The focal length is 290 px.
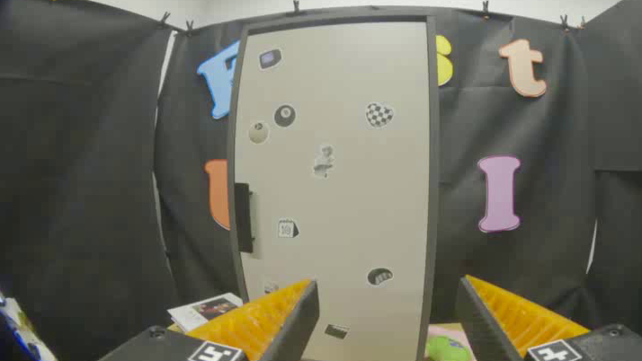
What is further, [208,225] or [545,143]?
[208,225]

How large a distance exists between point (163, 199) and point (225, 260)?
41.5cm

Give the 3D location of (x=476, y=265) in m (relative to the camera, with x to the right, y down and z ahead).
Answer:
(0.551, 0.369, 0.910)

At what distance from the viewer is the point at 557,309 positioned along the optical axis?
0.772 m

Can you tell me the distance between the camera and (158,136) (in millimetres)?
1145

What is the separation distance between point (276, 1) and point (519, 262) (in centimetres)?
175.4

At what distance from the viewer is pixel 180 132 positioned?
114.8cm

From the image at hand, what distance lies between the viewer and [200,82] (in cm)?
115.3

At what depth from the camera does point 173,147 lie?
114.5 centimetres

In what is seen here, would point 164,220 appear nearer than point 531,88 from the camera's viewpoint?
No

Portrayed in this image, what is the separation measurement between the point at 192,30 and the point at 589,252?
2.115 meters

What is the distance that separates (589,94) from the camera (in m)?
0.679

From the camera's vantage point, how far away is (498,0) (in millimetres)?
866

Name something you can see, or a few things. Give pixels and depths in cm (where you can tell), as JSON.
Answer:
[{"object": "dark handle", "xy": [243, 216]}, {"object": "tall grey shoe cabinet", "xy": [337, 192], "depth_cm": 50.1}]

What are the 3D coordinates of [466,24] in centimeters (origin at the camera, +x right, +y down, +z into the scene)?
(54.1, -71.8, 88.1)

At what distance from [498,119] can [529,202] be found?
0.368 metres

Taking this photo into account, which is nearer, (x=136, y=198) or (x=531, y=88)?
(x=531, y=88)

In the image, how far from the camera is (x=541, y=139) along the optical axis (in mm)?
806
